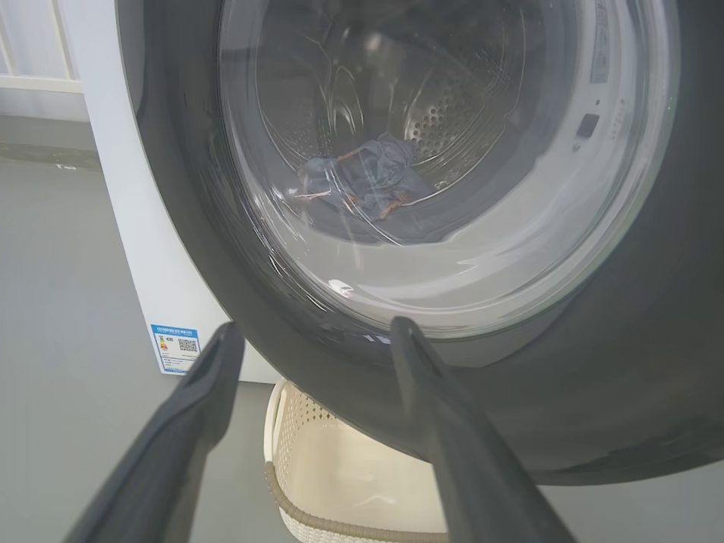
<question>Determine whether the blue label sticker @ x=175, y=347 is located at a distance greater than 10 in from the camera. (Y/N)</question>
<answer>Y</answer>
<question>What's the camera depth reading for pixel x=289, y=391? I need it in inches.</question>
<answer>Roughly 18.0 in from the viewpoint.</answer>
<question>Could you estimate how far pixel x=222, y=489 is from the camera? I need it in inches.</question>
<answer>18.1 in, roughly.</answer>
<question>Has pixel x=19, y=329 got more than 40 in of space between it and the camera? (Y/N)</question>
<answer>N</answer>
<question>Not the pixel distance, the real one: how far is pixel x=19, y=329 from the blue label sticker @ x=175, y=347? I need it in inches.</question>
<answer>Roughly 13.0 in in a straight line.</answer>
<question>From where this photo was taken, how far away is pixel x=161, y=318? I need it in inches.</question>
<answer>About 18.7 in.</answer>
<question>Estimate how far from the lens pixel x=191, y=185 is. I need it in inches.</question>
<answer>Approximately 13.1 in.</answer>
<question>Estimate the distance between the camera and pixel x=253, y=446. I need it in inches.</question>
<answer>It's about 20.2 in away.</answer>
